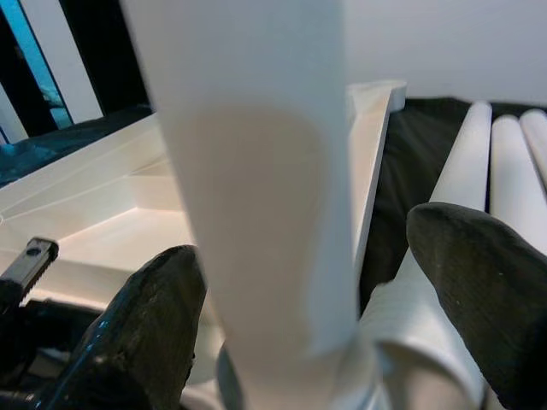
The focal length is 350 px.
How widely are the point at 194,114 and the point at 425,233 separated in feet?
0.216

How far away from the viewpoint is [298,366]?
0.293 feet

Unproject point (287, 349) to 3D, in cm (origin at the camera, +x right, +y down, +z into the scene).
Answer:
(0.3, 3.8, 8.7)

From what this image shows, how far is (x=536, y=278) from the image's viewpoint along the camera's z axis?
6.2 cm

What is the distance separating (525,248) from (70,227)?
1.176 feet

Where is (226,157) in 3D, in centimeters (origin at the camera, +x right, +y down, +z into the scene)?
(-0.9, -0.8, 6.5)

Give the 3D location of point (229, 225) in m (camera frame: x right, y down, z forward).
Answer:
(-0.009, 0.005, 0.072)

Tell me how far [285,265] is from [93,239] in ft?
0.964

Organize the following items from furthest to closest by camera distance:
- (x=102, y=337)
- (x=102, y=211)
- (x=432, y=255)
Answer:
(x=102, y=211) > (x=432, y=255) > (x=102, y=337)

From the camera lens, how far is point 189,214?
74mm

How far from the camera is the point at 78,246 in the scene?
0.304 meters

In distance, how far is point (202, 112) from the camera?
2.44 inches

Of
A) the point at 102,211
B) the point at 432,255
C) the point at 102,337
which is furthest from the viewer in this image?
the point at 102,211

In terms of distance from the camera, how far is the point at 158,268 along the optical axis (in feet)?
0.255

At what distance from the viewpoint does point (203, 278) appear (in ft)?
0.275

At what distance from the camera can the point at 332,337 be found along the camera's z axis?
0.090 meters

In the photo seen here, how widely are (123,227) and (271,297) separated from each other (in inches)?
11.68

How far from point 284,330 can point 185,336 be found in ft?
0.077

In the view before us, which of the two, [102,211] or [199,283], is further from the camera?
[102,211]

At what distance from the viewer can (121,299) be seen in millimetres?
69

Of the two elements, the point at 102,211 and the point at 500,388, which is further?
the point at 102,211

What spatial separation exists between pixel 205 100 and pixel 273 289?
4.4 cm

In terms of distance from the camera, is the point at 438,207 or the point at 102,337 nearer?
the point at 102,337
